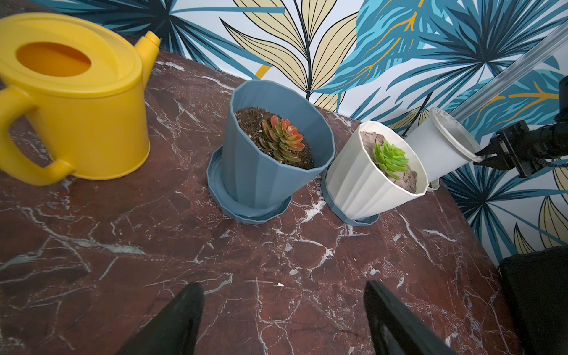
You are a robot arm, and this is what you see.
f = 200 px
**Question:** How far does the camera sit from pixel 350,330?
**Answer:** Approximately 26.9 cm

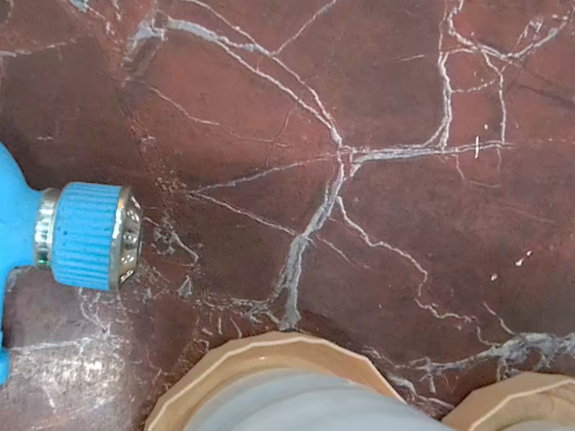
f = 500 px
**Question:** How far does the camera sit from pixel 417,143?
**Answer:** Approximately 25.4 cm

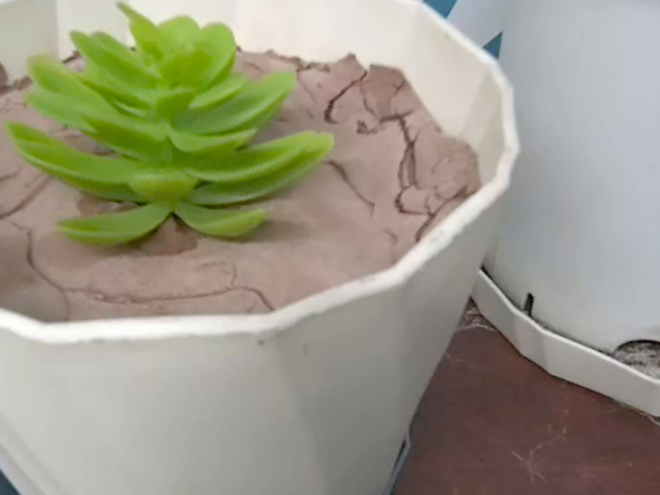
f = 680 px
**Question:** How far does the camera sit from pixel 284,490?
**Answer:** Approximately 13.1 cm

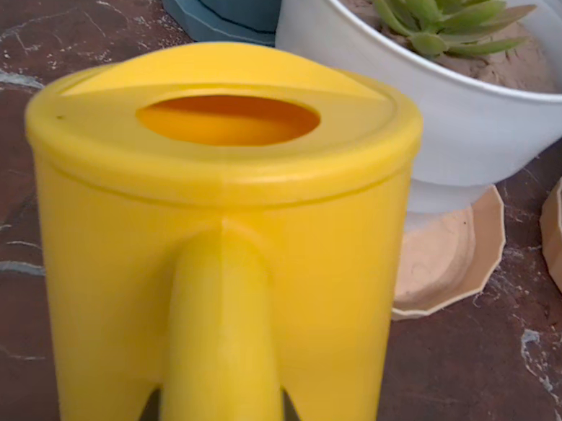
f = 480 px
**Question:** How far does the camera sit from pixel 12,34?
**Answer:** Approximately 26.0 cm

